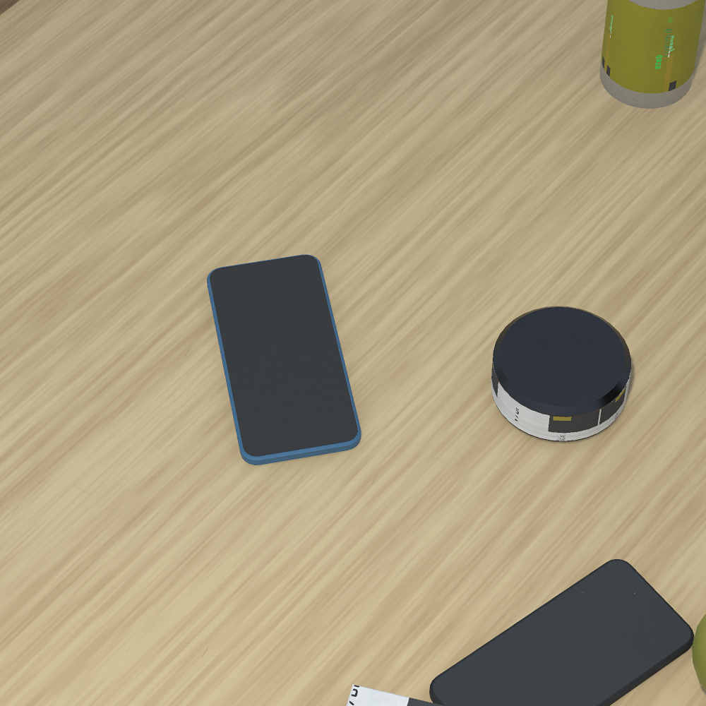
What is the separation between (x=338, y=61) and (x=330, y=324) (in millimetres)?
245

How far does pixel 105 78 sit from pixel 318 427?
0.346 metres

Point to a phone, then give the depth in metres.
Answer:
(573, 647), 1.191 metres

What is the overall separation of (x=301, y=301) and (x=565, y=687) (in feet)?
1.046

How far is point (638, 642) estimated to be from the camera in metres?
1.193

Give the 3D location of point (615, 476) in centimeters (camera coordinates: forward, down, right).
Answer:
(127.2, 7.5, 16.0)

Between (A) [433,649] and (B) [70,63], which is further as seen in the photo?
(B) [70,63]

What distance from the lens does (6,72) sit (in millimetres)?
1488

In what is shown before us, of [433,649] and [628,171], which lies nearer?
[433,649]

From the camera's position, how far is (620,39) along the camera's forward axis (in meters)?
1.422

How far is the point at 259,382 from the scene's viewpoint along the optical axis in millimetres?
1308

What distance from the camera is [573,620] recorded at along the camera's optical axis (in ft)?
3.944

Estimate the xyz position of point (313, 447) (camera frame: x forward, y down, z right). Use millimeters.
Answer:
(1277, 58, -24)

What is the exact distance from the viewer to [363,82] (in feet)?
4.847

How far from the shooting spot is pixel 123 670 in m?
1.195

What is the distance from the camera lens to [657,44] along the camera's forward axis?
1410mm

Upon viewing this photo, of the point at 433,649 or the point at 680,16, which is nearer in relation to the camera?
the point at 433,649

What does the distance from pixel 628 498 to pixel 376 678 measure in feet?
0.641
